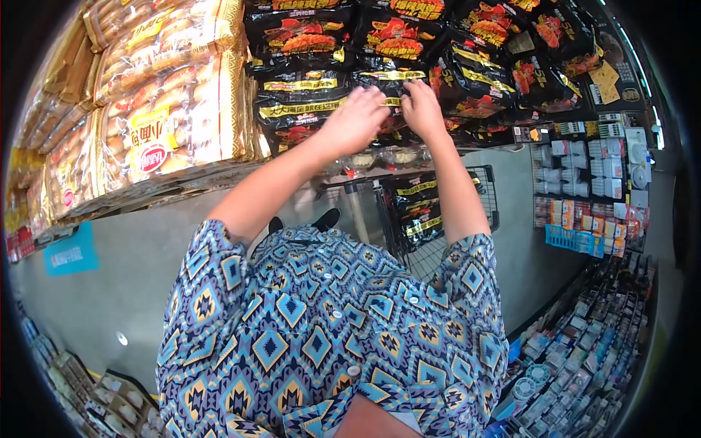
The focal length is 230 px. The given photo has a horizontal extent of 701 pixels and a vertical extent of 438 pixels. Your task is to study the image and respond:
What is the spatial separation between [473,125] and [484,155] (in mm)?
1404

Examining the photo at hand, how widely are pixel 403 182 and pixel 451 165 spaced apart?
44.2 cm

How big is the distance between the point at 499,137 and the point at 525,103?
325 millimetres

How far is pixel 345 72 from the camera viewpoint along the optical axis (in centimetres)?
43.3

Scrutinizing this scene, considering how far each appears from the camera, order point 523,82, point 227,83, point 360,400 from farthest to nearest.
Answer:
1. point 523,82
2. point 227,83
3. point 360,400

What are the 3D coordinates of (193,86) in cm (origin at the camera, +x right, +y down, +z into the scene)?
(-24.9, -21.4, 25.1)

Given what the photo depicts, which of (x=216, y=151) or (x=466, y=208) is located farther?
(x=466, y=208)

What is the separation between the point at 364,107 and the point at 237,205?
27.2cm

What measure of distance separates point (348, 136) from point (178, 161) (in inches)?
11.19

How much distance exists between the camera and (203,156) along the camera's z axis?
0.927 feet

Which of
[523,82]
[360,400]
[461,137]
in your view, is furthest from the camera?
[461,137]

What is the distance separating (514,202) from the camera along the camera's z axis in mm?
1923

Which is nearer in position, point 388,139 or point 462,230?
point 462,230

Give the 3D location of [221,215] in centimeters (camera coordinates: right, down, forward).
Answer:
(-17.5, -0.5, 27.6)

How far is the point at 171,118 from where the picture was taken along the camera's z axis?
9.62 inches

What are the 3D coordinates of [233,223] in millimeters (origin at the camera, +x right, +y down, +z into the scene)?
(-157, 7, 281)

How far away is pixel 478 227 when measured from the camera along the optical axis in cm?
35.8

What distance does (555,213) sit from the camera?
5.415 ft

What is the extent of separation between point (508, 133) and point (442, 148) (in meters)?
0.55

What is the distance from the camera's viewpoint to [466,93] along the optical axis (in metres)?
0.38

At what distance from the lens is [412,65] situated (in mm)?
469

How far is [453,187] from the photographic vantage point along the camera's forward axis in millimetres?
383
